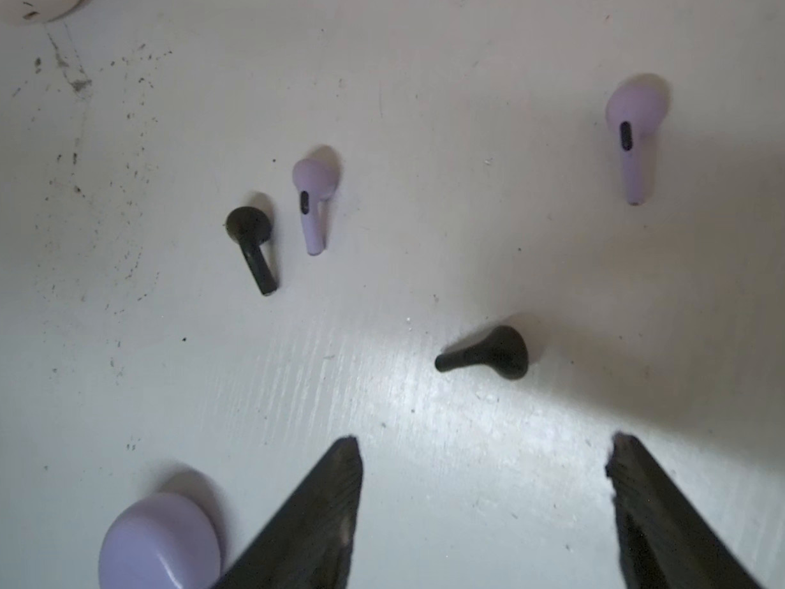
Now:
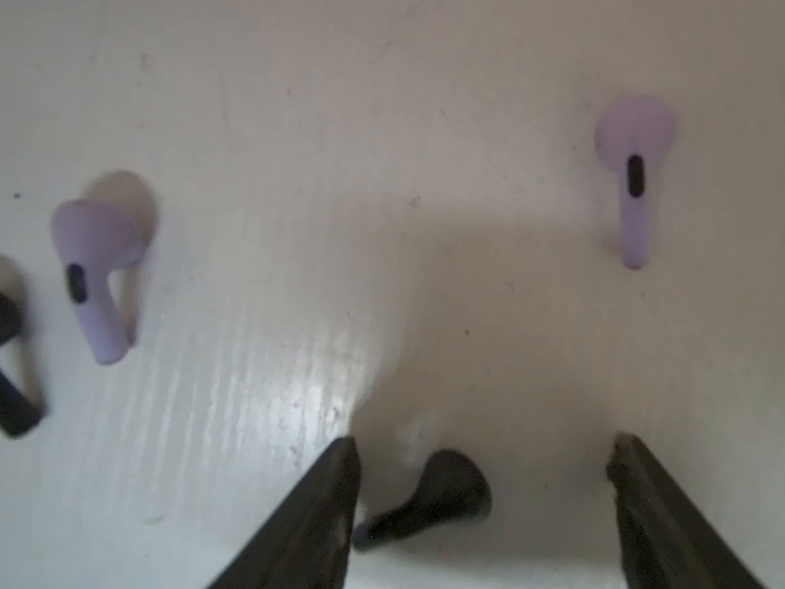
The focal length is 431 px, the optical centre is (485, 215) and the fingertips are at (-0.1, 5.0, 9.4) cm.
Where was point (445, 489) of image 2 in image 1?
[502, 344]
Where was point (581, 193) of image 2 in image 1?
[599, 154]
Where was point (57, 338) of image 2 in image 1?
[287, 242]
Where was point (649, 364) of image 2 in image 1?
[649, 278]
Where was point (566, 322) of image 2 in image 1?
[587, 245]
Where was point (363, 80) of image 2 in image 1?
[460, 86]
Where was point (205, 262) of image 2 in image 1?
[365, 199]
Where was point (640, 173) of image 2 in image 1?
[629, 133]
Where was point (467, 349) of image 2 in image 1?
[520, 261]
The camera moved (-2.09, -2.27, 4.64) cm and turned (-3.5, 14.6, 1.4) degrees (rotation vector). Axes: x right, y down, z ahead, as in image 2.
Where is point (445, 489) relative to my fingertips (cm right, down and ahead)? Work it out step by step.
In image 1: (502, 344)
Lens distortion: small
With the camera's turn undone = (502, 344) rotated by (3.5, -14.6, -1.4) degrees = (394, 319)
Parallax in y = 319 − 489 = -170 px
Pixels from centre = 319 − 215 = 104 px
Depth = (focal length × move down − pixels from centre × move ahead) / parallax = (431 × (-2.27) − 104 × 4.64) / (-170) = (-978.37 − 482.56) / (-170) = -1460.93 / (-170) = 8.6 cm
Right of the camera ≈ -0.8 cm
Down from the camera ≈ 5.1 cm
From the fingertips = (right, down, depth) − fingertips = (-0.8, 5.1, 8.6) − (-0.1, 5.0, 9.4) = (-0.7, 0.1, -0.8) cm
Would closing now pinch that exact spot? yes
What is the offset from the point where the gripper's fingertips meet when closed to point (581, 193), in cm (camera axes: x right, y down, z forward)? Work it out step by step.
In image 1: (599, 154)
Lens distortion: small
With the camera's turn undone = (599, 154) rotated by (3.5, -14.6, -1.4) degrees = (485, 128)
Parallax in x = 485 − 581 = -96 px
Pixels from centre = 485 − 485 = 0 px
Depth = (focal length × move right − pixels from centre × move ahead) / parallax = (431 × (-2.09) − 0 × 4.64) / (-96) = (-900.79 − 0) / (-96) = -900.79 / (-96) = 9.4 cm
Right of the camera = (x − centre x) × depth / focal length = (581 − 485) × 9.4 / 431 = 2.1 cm
Down from the camera = (y − centre y) × depth / focal length = (193 − 215) × 9.4 / 431 = -0.5 cm
From the fingertips = (right, down, depth) − fingertips = (2.1, -0.5, 9.4) − (-0.1, 5.0, 9.4) = (2.2, -5.5, 0.0) cm
Would closing now pinch that exact spot? no
